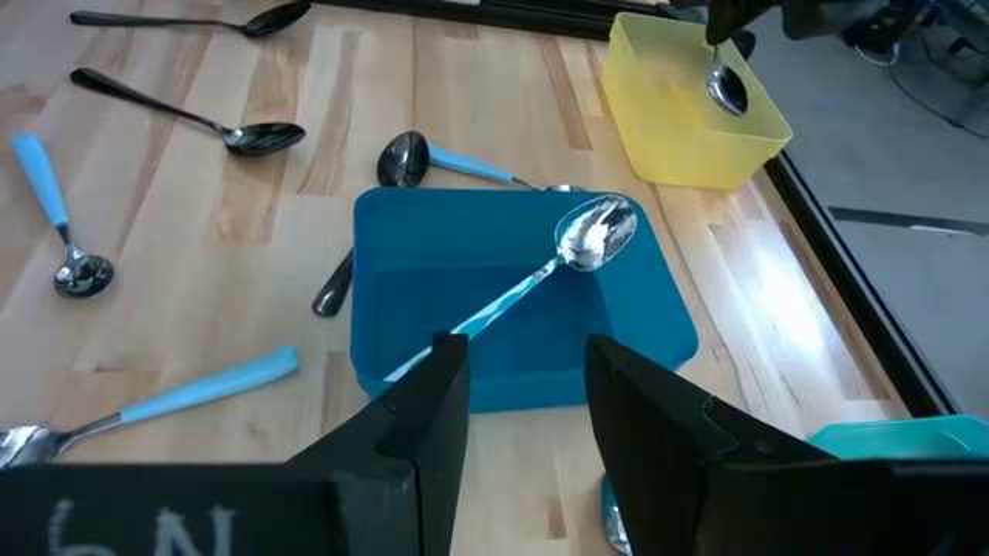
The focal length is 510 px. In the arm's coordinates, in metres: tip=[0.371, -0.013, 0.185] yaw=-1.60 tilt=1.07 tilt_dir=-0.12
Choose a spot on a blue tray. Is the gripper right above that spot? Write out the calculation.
Blue tray: at (452, 244)
Where the gripper would land: (452, 551)
Gap right in the picture ~ -0.012 m
Gap up in the picture ~ 0.181 m
Picture right, in the arm's axes = (cos(yaw), sin(yaw)) = (cos(-1.60), sin(-1.60)) = (-0.029, -1.000)
Picture up, in the arm's axes = (-sin(yaw), cos(yaw)) = (1.000, -0.029)
Move = gap right * picture right + gap up * picture up = -0.012 * (-0.029, -1.000) + 0.181 * (1.000, -0.029) = (0.181, 0.007) m
Goal = tip + move = (0.371, -0.013) + (0.181, 0.007) = (0.552, -0.006) m
Length of the move = sqrt(0.181**2 + 0.007**2) = 0.181 m
Lined up (within 0.02 m)? 0.181 >= 0.02, so no
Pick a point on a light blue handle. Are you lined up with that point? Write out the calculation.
Light blue handle: at (269, 368)
Where the gripper would land: (452, 551)
Gap right in the picture ~ -0.109 m
Gap up in the picture ~ 0.085 m
Picture right, in the arm's axes = (cos(yaw), sin(yaw)) = (cos(-1.60), sin(-1.60)) = (-0.029, -1.000)
Picture up, in the arm's axes = (-sin(yaw), cos(yaw)) = (1.000, -0.029)
Move = gap right * picture right + gap up * picture up = -0.109 * (-0.029, -1.000) + 0.085 * (1.000, -0.029) = (0.088, 0.107) m
Goal = tip + move = (0.371, -0.013) + (0.088, 0.107) = (0.459, 0.094) m
Length of the move = sqrt(0.088**2 + 0.107**2) = 0.139 m
Lined up (within 0.02 m)? 0.139 >= 0.02, so no
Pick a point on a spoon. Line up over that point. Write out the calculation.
Spoon: at (255, 139)
Where the gripper would land: (452, 551)
Gap right in the picture ~ -0.166 m
Gap up in the picture ~ 0.267 m
Picture right, in the arm's axes = (cos(yaw), sin(yaw)) = (cos(-1.60), sin(-1.60)) = (-0.029, -1.000)
Picture up, in the arm's axes = (-sin(yaw), cos(yaw)) = (1.000, -0.029)
Move = gap right * picture right + gap up * picture up = -0.166 * (-0.029, -1.000) + 0.267 * (1.000, -0.029) = (0.272, 0.158) m
Goal = tip + move = (0.371, -0.013) + (0.272, 0.158) = (0.643, 0.145) m
Length of the move = sqrt(0.272**2 + 0.158**2) = 0.315 m
Lined up before moving (within 0.02 m)? 0.315 >= 0.02, so no
